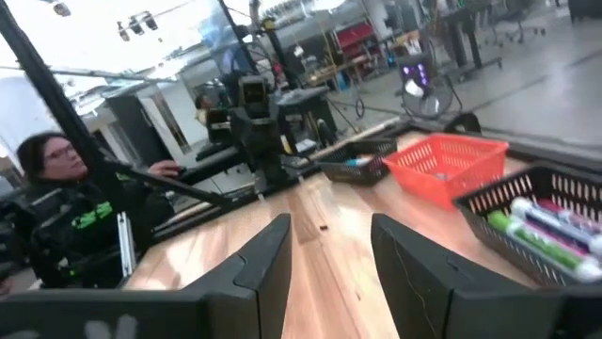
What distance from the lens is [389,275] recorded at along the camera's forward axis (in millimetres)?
89

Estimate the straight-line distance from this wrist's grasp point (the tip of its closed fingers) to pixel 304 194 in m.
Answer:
0.56

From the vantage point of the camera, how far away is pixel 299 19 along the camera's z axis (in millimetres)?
4391

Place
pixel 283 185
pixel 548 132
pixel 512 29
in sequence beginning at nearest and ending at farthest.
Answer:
pixel 283 185, pixel 548 132, pixel 512 29

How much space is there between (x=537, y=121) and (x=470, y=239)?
281.5cm

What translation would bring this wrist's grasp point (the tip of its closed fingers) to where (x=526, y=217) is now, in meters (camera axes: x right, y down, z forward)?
(0.217, 0.029, 0.197)

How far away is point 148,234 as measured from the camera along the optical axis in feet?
2.43

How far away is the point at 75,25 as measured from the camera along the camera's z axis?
3.68 m

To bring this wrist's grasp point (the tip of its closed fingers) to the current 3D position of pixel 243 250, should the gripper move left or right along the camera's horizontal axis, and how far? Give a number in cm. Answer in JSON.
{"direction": "left", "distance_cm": 2.5}

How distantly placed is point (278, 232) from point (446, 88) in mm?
3803

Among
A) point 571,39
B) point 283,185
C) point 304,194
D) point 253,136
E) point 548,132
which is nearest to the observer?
point 253,136

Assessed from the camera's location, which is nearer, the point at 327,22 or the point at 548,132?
the point at 548,132

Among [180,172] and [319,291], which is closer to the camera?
[319,291]

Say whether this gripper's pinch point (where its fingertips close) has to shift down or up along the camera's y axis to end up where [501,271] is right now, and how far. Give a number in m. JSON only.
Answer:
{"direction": "down", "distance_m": 0.078}

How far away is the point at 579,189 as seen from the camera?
295 millimetres

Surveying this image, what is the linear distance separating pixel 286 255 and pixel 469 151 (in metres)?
0.46

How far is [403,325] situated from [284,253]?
1.46 inches

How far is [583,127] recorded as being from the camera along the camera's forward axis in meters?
2.13

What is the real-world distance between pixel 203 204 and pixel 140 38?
13.500 ft

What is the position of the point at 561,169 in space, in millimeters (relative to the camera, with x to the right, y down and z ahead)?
(272, -2, 317)

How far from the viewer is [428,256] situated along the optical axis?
72 mm

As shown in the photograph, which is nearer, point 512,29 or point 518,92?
point 518,92

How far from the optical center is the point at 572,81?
295.5cm

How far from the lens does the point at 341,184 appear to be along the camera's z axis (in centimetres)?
63.9

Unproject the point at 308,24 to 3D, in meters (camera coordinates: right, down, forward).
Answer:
(0.096, -2.118, 4.415)

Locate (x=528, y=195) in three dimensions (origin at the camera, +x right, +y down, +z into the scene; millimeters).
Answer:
(251, 27, 335)

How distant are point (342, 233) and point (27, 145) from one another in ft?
4.27
